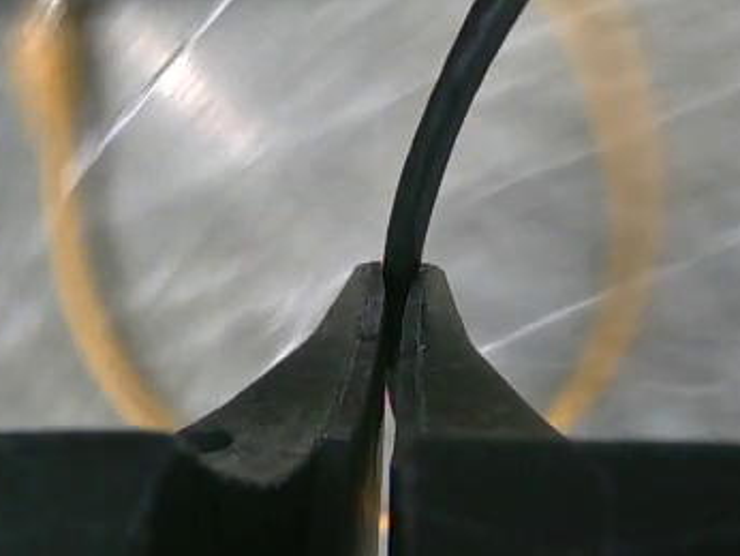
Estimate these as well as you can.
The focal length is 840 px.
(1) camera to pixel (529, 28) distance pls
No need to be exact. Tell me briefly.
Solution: Approximately 0.22 metres.
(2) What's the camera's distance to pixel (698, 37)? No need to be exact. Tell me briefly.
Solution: Approximately 0.21 metres.
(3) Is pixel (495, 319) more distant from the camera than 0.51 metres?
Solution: no
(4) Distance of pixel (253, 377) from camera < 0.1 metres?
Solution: no
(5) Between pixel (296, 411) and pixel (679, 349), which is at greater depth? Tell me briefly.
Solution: It's pixel (679, 349).
